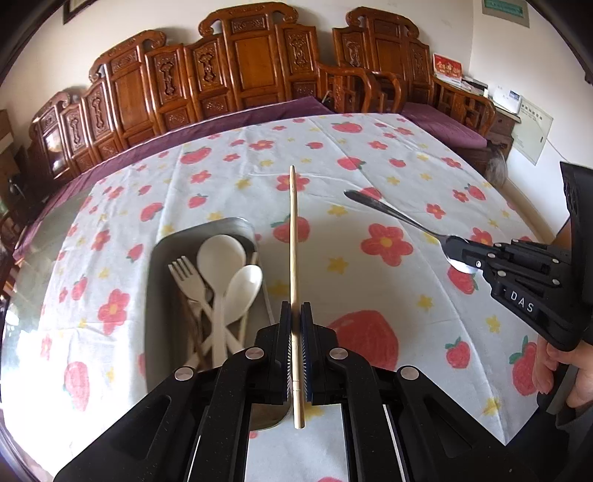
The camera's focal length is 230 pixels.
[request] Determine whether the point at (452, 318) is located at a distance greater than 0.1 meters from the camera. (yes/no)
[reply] Yes
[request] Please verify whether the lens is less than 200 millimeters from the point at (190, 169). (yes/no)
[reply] No
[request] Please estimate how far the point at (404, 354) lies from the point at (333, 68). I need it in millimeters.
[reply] 1100 millimeters
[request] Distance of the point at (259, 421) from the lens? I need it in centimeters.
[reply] 16.4 centimeters
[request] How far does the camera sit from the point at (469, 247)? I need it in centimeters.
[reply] 15.2 centimeters
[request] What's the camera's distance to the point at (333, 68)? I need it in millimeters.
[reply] 771 millimeters
